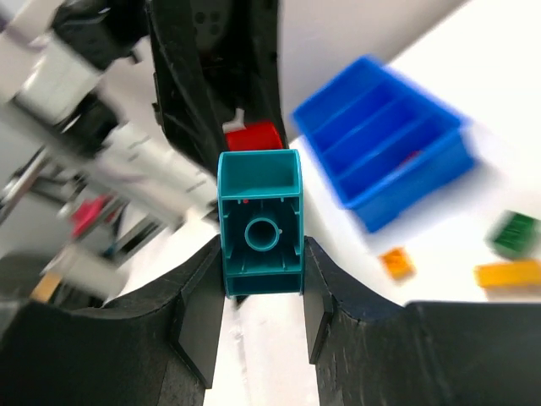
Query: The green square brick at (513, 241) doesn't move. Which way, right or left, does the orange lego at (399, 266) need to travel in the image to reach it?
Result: right
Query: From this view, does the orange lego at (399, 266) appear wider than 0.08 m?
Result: no
